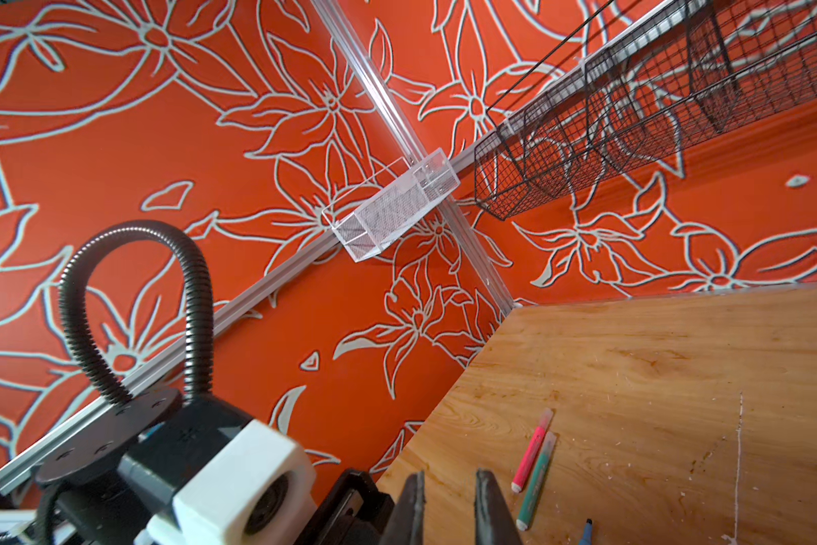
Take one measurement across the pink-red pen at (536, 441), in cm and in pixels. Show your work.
Physical size ≈ 13.7 cm
Opposite edges: (515, 491), (550, 409)
Size in pixels = sqrt((550 - 515)^2 + (491 - 409)^2) = 89 px
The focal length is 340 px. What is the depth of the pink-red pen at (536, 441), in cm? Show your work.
Depth = focal length * physical size / size in pixels = 340 * 13.7 / 89 = 52.3 cm
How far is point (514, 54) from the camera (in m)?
0.570
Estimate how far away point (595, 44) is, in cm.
48.9
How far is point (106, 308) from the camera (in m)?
0.535
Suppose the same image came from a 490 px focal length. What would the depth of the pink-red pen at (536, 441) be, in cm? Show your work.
Depth = focal length * physical size / size in pixels = 490 * 13.7 / 89 = 75.4 cm
